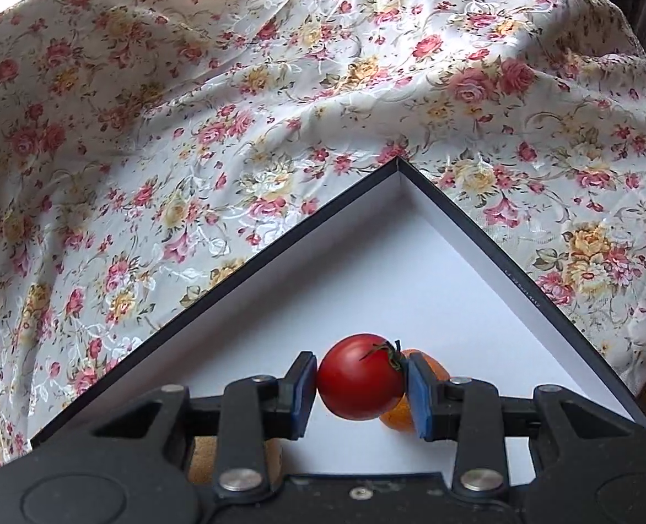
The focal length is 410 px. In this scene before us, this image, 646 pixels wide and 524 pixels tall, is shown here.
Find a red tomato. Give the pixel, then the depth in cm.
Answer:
(360, 376), 11.9 cm

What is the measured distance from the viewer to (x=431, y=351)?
22.0cm

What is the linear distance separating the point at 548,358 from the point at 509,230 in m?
0.08

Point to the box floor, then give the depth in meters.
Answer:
(408, 276), 0.241 meters

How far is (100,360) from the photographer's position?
275mm

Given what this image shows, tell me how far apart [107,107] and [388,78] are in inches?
10.83

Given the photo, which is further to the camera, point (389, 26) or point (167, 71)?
point (167, 71)

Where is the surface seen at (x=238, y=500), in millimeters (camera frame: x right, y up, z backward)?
(-13, -35, -52)

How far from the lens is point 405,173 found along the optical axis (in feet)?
0.77

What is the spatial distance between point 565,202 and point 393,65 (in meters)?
0.17

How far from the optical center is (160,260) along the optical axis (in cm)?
29.4

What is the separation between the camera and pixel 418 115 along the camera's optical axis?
0.867ft

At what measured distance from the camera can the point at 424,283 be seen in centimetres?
23.7

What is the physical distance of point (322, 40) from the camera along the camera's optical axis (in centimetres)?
35.3

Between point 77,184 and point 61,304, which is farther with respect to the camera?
point 77,184

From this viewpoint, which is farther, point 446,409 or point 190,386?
point 190,386

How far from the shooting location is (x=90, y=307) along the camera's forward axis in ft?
0.98

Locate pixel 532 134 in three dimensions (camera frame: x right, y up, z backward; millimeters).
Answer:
(146, 91, -254)

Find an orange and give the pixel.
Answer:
(399, 415)

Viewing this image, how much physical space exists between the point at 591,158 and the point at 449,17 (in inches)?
6.20
